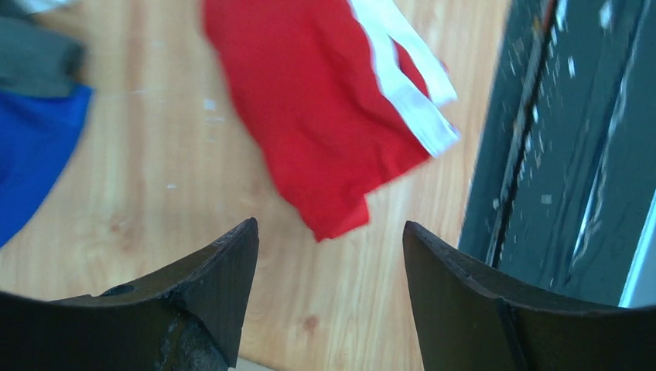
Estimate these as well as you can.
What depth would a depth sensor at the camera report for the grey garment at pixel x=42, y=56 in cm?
19.6

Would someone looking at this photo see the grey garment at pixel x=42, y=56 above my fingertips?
yes

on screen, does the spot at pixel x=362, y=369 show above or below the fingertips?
below

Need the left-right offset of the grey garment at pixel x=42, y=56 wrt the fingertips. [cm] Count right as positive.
-17.2

